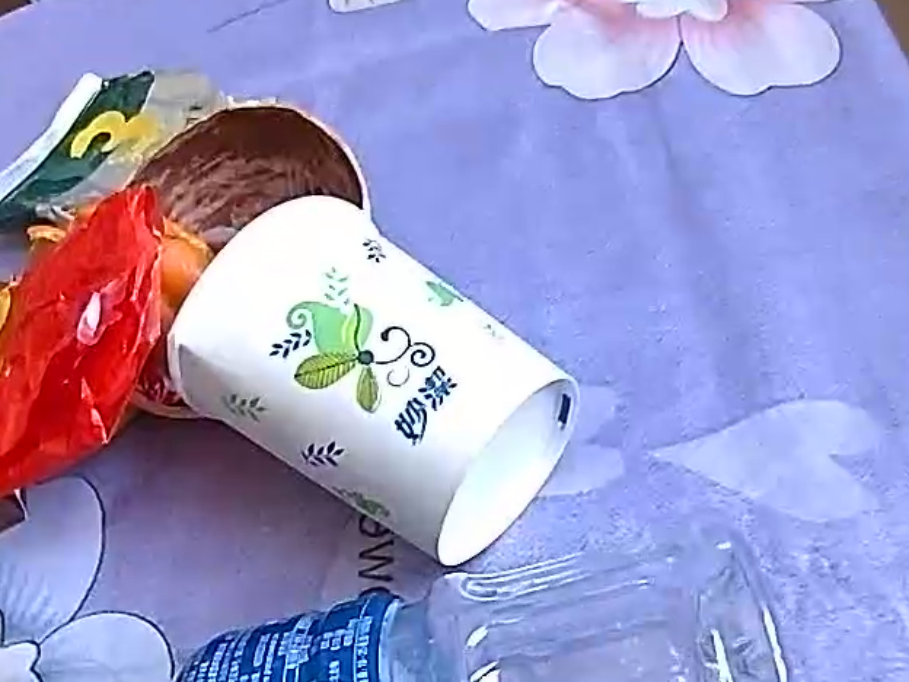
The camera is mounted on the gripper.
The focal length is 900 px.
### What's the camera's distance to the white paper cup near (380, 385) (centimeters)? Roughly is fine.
19 centimeters.

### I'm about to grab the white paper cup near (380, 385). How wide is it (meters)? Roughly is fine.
0.06 meters.

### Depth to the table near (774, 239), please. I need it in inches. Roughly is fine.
10 inches.

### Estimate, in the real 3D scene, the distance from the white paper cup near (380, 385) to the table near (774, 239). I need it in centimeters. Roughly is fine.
14 centimeters.

